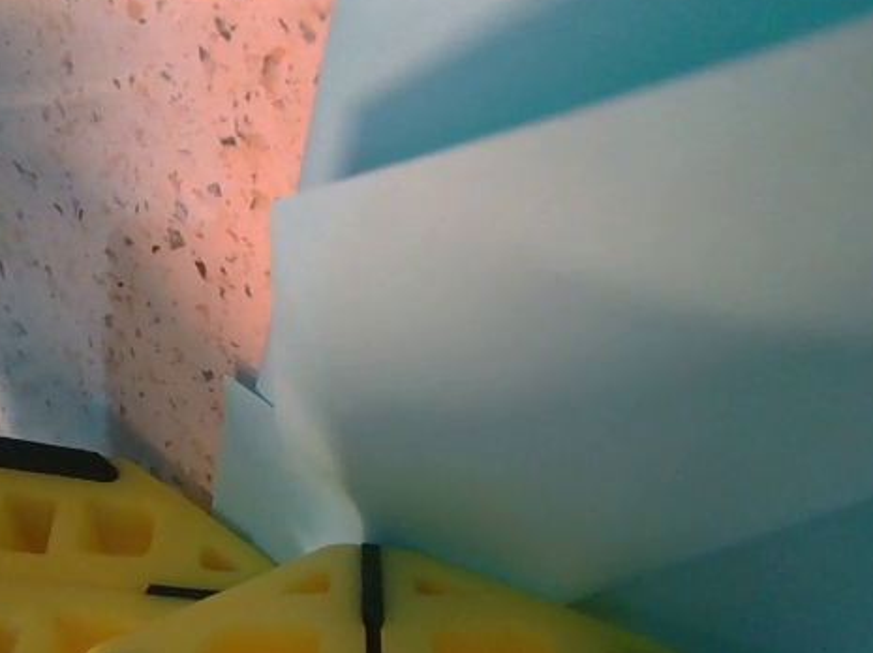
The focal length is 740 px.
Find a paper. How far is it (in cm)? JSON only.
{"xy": [605, 344], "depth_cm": 6.3}
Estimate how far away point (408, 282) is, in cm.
7.4
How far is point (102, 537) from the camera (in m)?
0.108
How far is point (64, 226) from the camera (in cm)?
11.5
